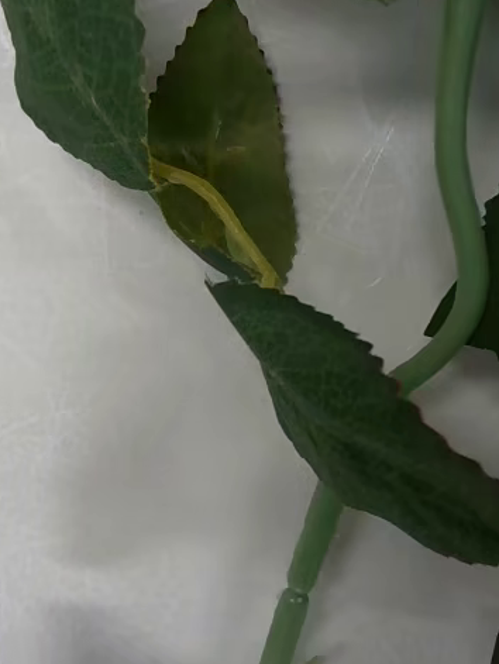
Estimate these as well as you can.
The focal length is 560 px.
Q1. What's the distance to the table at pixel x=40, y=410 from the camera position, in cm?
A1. 11.8 cm

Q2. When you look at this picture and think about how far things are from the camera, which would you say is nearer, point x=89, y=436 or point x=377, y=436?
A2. point x=377, y=436

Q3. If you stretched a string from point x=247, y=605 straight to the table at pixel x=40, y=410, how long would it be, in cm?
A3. 6.2 cm

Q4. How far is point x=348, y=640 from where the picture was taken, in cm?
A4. 11.6 cm

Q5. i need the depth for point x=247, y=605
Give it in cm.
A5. 11.8 cm

